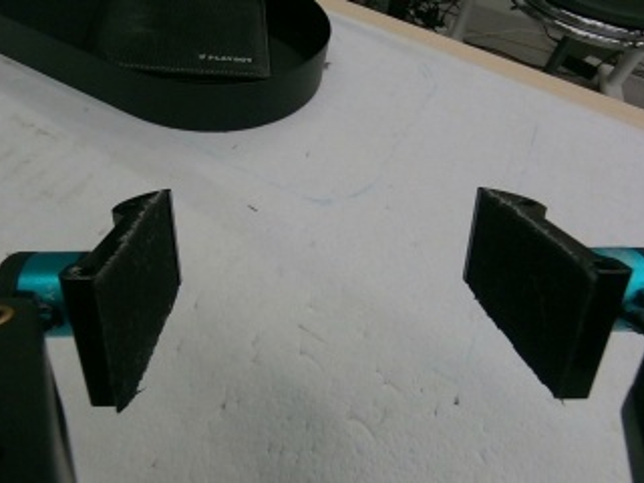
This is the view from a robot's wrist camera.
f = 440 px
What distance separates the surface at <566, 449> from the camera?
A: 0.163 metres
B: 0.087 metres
A: 0.163 metres

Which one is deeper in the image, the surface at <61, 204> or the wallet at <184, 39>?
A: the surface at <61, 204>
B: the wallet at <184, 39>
B: the wallet at <184, 39>

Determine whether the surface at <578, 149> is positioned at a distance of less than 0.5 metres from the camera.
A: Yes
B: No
A: Yes

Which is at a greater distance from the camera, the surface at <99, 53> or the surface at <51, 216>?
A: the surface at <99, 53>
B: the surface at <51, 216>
A: the surface at <99, 53>

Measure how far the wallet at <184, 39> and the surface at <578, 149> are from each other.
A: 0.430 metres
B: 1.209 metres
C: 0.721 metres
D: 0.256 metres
D: 0.256 metres

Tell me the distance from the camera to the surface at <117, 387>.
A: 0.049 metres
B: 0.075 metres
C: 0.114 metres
B: 0.075 metres

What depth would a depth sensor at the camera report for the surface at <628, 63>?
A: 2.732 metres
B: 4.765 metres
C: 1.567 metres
C: 1.567 metres

